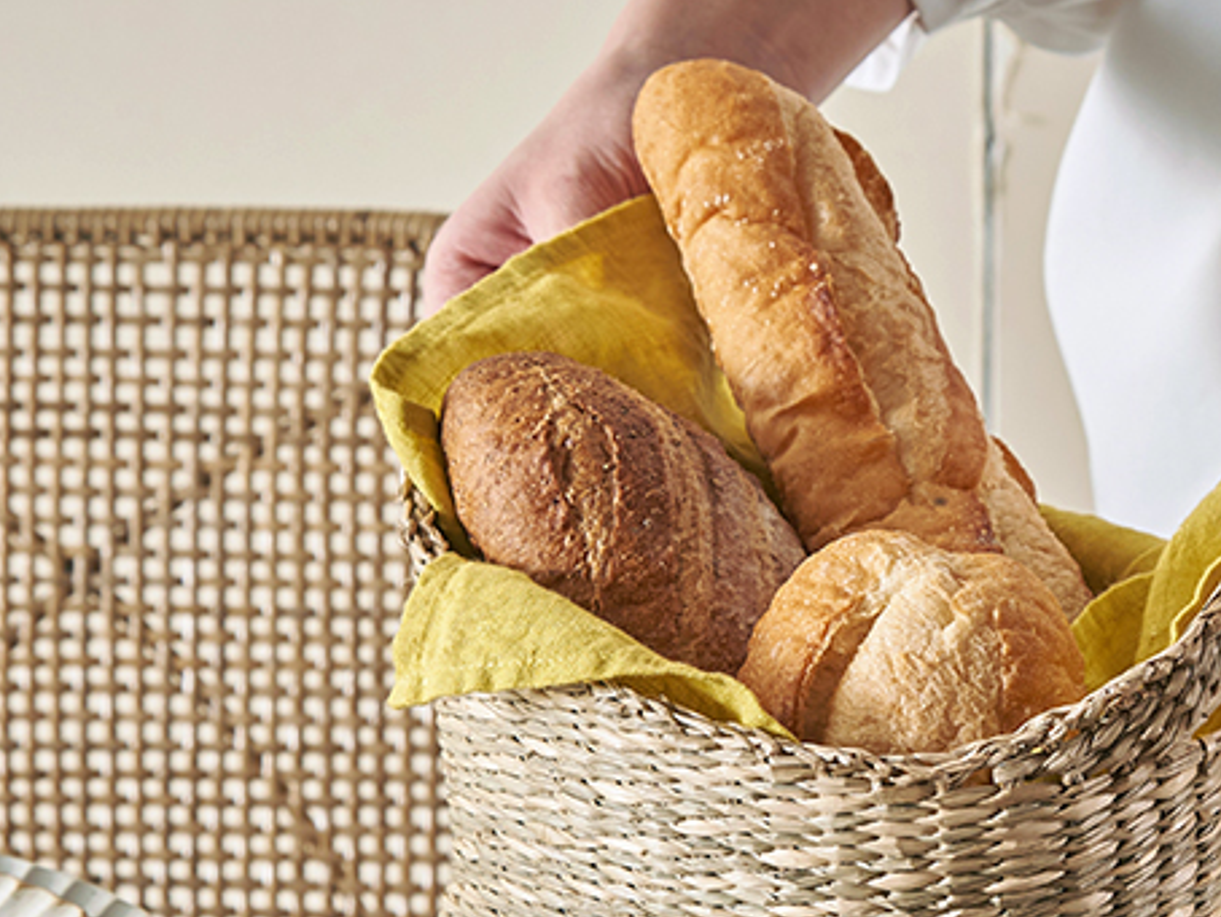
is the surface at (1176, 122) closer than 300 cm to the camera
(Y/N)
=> Y
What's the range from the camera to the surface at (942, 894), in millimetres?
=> around 850 mm
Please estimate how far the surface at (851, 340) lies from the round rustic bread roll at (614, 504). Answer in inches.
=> around 5.0 in
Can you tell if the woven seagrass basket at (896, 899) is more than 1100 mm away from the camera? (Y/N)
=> N
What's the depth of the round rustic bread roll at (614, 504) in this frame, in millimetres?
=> around 901 mm
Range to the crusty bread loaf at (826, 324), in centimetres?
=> around 96.7 cm
